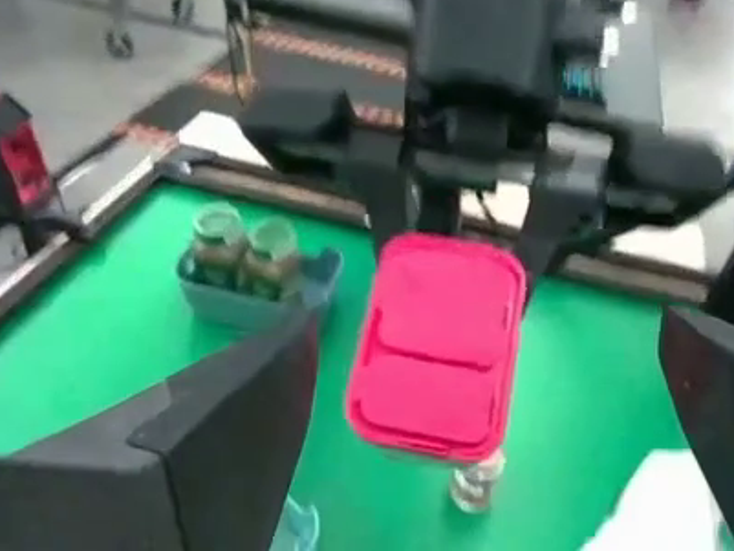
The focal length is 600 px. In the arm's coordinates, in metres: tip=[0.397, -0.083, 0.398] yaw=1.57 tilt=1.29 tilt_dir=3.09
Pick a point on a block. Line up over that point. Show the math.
Block: at (438, 341)
Going straight down, the gripper lands: below the picture
Error right in the picture ≈ -0.002 m
Error up in the picture ≈ 0.046 m
Picture right, in the arm's axes = (cos(yaw), sin(yaw)) = (cos(1.57), sin(1.57)) = (0.001, 1.000)
Picture up, in the arm's axes = (-sin(yaw), cos(yaw)) = (-1.000, 0.001)
Move = error right × picture right + error up × picture up = -0.002 × (0.001, 1.000) + 0.046 × (-1.000, 0.001) = (-0.046, -0.002) m
Target = tip + move = (0.397, -0.083) + (-0.046, -0.002) = (0.351, -0.085) m
Distance to move = √((-0.046)² + (-0.002)²) = 0.046 m
Already lined up (within 0.02 m)? 0.046 ≥ 0.02, so no
